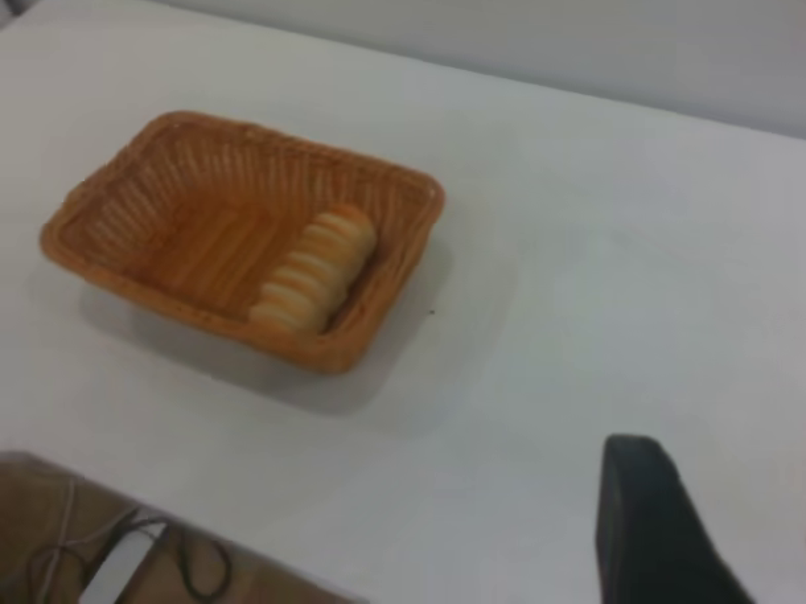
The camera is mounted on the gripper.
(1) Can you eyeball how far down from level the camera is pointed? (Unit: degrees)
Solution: around 52°
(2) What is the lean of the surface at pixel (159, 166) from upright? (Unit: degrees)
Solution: around 20°
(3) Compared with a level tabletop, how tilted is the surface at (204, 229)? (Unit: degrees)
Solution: around 0°
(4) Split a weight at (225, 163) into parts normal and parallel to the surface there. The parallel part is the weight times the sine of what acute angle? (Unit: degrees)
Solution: around 62°
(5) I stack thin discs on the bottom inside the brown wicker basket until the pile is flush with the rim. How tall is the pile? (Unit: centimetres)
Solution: around 7.4 centimeters
